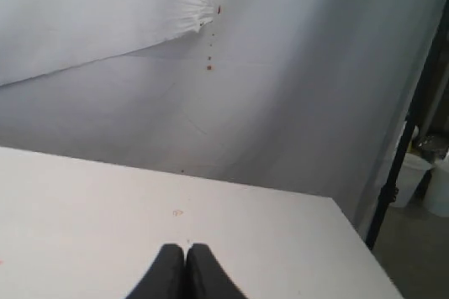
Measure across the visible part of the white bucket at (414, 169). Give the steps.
Real size ≈ 32.6 cm
Edge pixels: (403, 206), (419, 157)
Size in pixels = √((419 - 403)² + (206 - 157)²) = 52 px
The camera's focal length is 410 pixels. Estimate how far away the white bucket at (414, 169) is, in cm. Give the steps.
Distance from the camera = focal length · real size / size in pixels = 410 · 32.6 / 52 = 257.0 cm
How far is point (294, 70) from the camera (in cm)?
93.6
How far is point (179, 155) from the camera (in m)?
1.018
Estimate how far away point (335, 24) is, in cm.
89.5
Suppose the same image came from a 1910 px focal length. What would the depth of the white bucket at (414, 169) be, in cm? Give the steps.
Distance from the camera = focal length · real size / size in pixels = 1910 · 32.6 / 52 = 1197.4 cm
